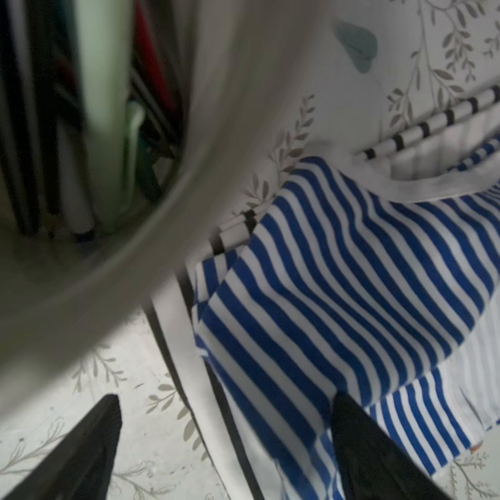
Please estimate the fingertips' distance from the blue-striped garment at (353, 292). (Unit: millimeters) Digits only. 76
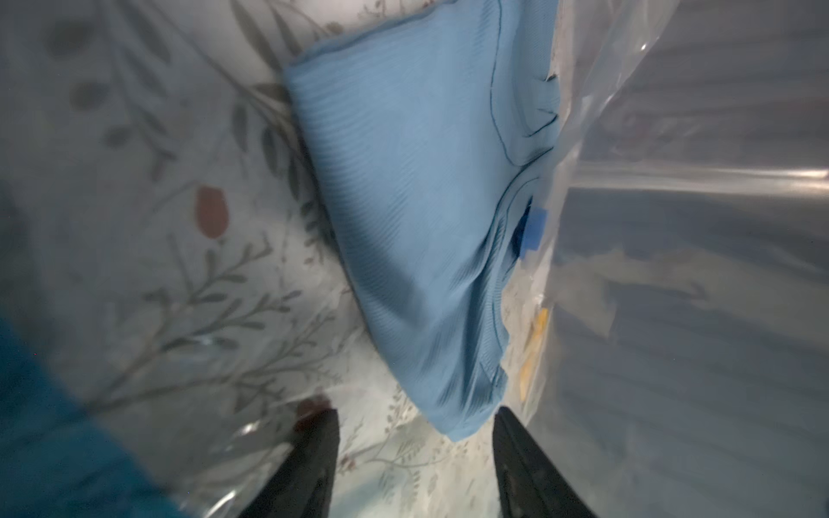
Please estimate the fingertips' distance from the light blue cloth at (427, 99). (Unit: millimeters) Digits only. 100
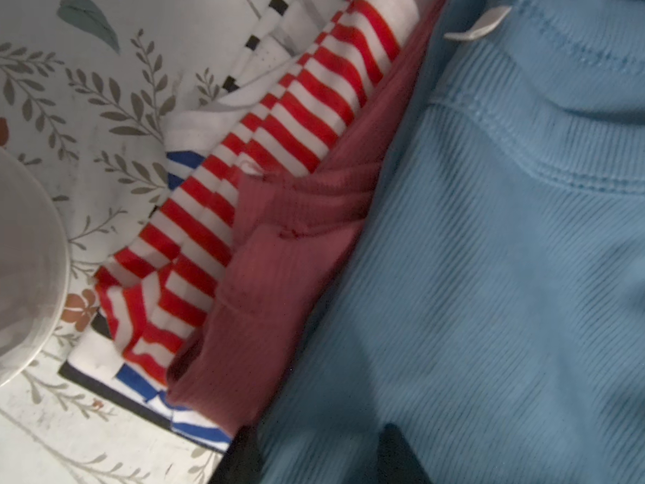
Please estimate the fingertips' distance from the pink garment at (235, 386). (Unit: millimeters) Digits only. 26
